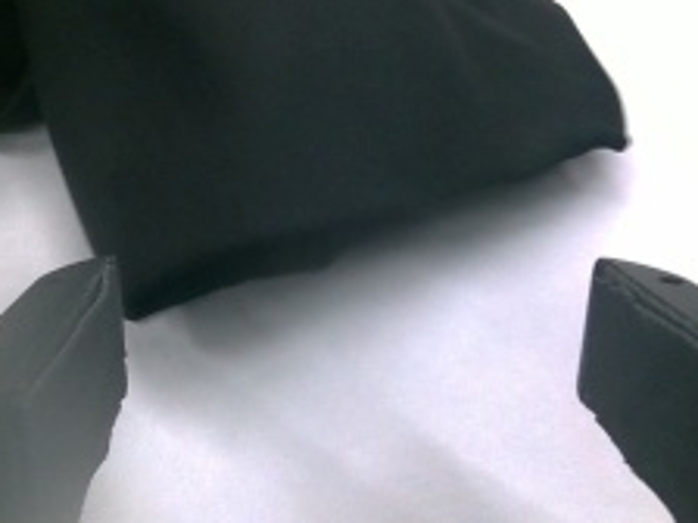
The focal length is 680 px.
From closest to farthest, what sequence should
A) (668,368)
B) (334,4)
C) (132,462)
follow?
(668,368) < (132,462) < (334,4)

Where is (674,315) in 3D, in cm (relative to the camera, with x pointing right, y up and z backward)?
(3.8, -0.6, -8.4)

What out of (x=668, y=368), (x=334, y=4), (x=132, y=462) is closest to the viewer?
(x=668, y=368)

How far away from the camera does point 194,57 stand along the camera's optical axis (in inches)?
6.14

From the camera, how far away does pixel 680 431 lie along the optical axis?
0.271ft

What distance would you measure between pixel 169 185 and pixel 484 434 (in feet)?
0.275

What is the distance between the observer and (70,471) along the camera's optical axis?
0.073 m

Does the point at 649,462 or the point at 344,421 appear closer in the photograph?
the point at 649,462

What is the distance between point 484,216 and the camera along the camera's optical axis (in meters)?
0.183

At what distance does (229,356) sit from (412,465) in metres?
0.047

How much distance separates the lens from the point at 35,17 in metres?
0.168

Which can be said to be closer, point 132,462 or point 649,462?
point 649,462

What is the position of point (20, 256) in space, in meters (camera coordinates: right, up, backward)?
(-0.086, 0.001, -0.170)

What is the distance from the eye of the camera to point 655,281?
9.2 centimetres

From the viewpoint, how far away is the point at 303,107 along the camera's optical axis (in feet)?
0.516

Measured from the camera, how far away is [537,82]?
0.625 feet

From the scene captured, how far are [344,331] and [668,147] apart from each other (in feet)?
0.373

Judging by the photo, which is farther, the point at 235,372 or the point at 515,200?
the point at 515,200

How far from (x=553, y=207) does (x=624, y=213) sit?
0.060ft

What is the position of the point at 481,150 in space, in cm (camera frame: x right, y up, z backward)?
(3.3, 2.8, -17.4)

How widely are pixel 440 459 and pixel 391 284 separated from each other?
1.79 inches

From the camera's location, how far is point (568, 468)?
13.8 cm

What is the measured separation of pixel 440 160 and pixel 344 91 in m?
0.029
